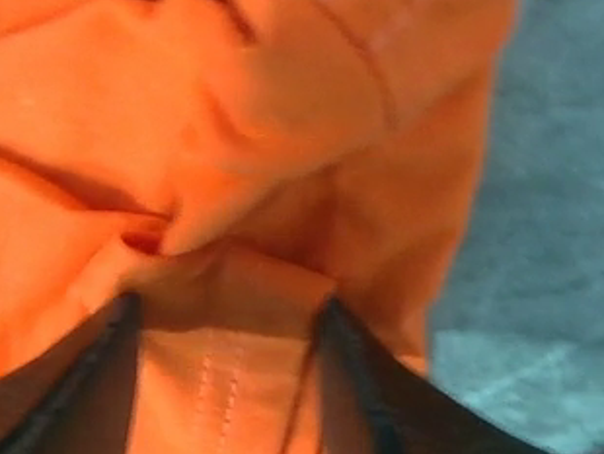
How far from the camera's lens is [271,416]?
0.157 metres

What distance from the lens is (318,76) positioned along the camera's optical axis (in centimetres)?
11.8

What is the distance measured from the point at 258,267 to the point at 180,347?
0.025 m

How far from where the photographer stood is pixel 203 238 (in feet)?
0.468

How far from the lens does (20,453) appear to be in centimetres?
7.3

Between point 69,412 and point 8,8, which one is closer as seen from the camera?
point 69,412

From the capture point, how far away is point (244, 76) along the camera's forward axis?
122 mm

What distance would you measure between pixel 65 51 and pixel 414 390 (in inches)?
3.40

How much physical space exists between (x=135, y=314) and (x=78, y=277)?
29mm

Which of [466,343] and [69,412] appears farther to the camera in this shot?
[466,343]

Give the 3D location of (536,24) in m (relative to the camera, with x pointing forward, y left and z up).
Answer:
(0.119, -0.036, 0.031)

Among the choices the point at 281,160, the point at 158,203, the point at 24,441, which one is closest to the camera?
the point at 24,441

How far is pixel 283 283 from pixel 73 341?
4.3cm

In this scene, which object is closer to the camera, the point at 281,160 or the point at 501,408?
the point at 281,160

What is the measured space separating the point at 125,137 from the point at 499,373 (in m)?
0.085

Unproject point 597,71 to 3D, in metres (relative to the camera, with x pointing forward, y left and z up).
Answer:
(0.119, -0.045, 0.024)

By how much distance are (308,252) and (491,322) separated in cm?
3.7

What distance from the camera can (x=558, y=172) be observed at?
0.423 feet

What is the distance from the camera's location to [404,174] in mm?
129

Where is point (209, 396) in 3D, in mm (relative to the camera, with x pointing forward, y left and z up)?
(156, 19, -35)

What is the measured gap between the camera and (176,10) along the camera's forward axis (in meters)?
0.127

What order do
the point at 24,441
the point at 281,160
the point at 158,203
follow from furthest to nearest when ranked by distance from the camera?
the point at 158,203, the point at 281,160, the point at 24,441

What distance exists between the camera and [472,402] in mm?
157
